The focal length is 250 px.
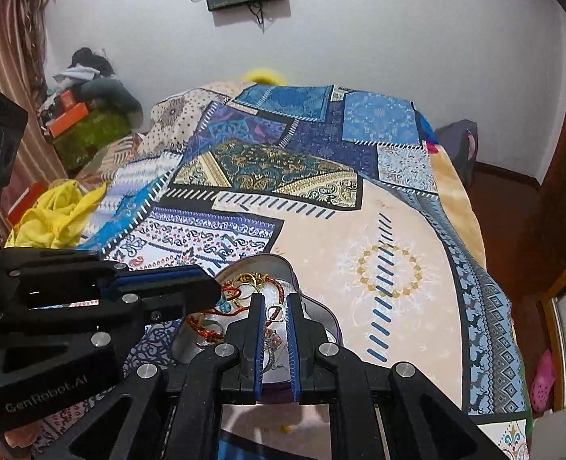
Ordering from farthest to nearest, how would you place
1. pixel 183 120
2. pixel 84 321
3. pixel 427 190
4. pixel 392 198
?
1. pixel 183 120
2. pixel 427 190
3. pixel 392 198
4. pixel 84 321

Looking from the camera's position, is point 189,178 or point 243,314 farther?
point 189,178

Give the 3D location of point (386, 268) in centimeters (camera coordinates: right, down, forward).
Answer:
(8.2, 3.0, 18.2)

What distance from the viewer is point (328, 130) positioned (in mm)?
566

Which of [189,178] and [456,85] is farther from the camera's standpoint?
[456,85]

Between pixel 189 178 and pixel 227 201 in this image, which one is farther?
pixel 189 178

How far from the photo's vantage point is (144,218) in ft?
0.896

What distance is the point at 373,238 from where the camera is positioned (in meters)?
0.210

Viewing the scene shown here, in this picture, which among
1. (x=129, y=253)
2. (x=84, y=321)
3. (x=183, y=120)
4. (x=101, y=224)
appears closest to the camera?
(x=84, y=321)

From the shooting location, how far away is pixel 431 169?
0.446 m

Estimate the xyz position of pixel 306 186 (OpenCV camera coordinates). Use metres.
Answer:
(0.026, -0.048, 0.272)

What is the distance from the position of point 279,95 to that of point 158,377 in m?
0.752

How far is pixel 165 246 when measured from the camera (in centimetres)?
24.2

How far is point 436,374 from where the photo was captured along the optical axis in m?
0.112

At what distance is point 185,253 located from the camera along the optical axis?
0.232 metres

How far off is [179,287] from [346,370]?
80 mm

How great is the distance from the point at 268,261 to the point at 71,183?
0.752 m

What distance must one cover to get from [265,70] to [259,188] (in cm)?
120.6

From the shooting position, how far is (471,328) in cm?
13.1

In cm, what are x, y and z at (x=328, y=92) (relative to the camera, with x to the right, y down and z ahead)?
(13.8, -40.7, 65.0)

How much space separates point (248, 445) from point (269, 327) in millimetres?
75

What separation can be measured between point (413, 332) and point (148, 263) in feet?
0.798

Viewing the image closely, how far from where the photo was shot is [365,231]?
217 millimetres
